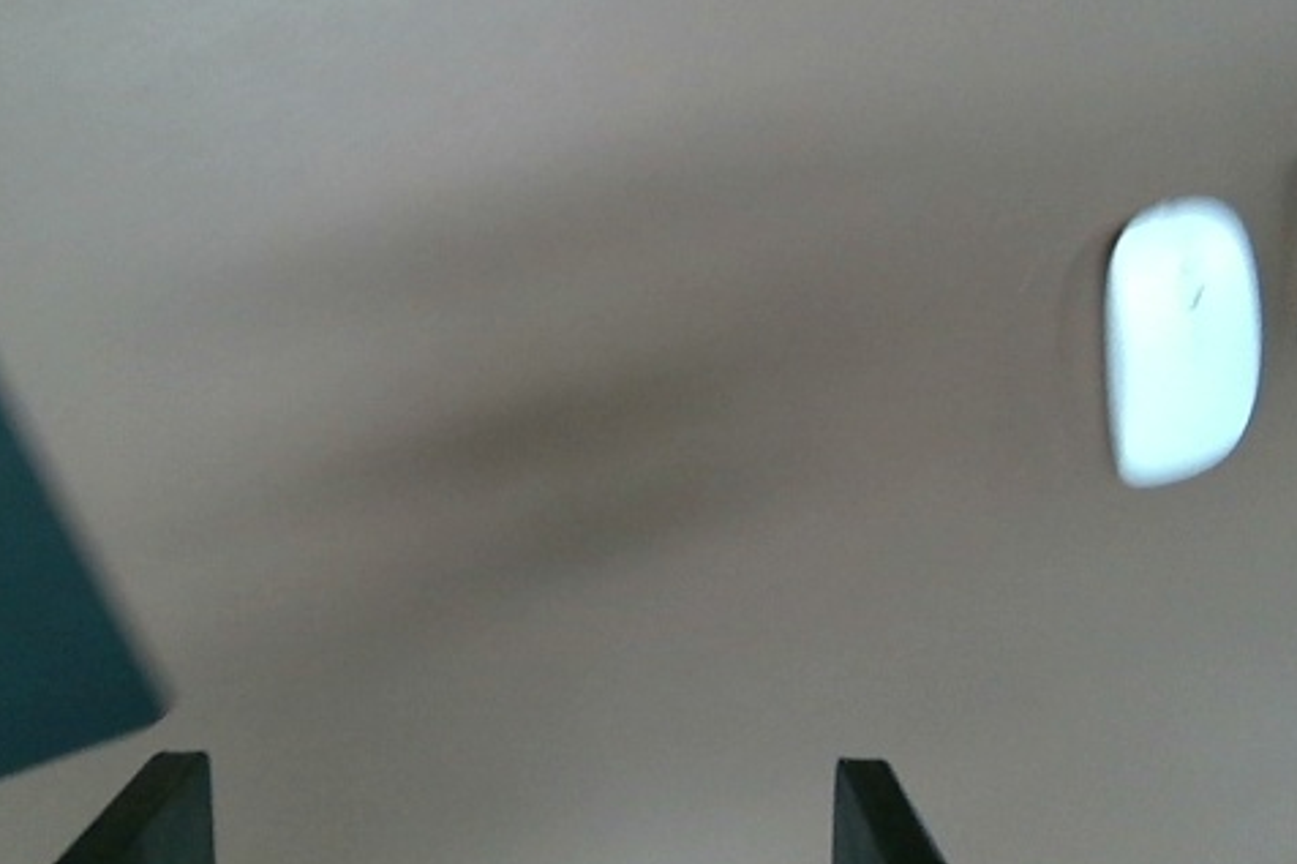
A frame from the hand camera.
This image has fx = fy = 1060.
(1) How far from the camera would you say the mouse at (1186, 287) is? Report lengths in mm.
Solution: 415 mm or so.
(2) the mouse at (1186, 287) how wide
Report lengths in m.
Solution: The mouse at (1186, 287): about 0.06 m.
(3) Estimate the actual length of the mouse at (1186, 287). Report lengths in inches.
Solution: 5 in, roughly.
